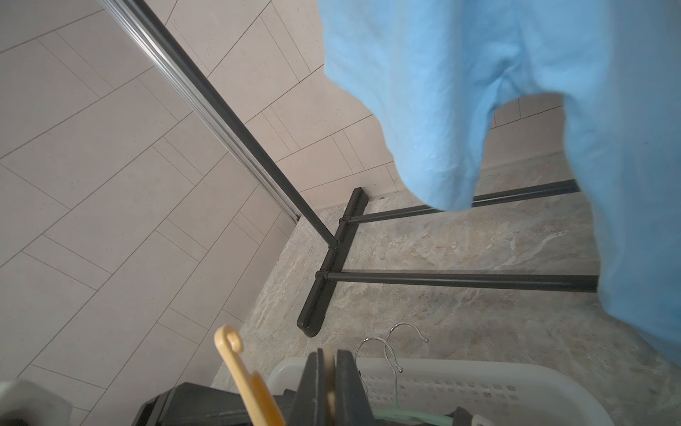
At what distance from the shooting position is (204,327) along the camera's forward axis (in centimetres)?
64.8

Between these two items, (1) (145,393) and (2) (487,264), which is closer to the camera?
(2) (487,264)

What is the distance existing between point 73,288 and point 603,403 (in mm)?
824

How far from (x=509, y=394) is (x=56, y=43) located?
0.918 meters

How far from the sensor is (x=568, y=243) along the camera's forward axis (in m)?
0.335

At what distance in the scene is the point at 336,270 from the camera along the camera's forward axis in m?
0.550

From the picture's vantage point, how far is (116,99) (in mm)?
554

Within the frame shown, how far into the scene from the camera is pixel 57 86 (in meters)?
0.488

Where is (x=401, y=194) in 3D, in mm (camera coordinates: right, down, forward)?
(183, -76, 618)

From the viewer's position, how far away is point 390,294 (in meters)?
0.449

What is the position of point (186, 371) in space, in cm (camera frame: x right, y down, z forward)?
(-36.6, 34.2, 60.5)

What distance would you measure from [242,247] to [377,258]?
0.440 m

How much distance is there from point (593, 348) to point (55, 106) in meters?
0.941

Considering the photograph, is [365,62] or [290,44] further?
[290,44]

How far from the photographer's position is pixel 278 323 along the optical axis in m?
0.574

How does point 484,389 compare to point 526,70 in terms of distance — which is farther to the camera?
point 484,389

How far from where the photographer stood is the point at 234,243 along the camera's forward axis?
2.405 ft
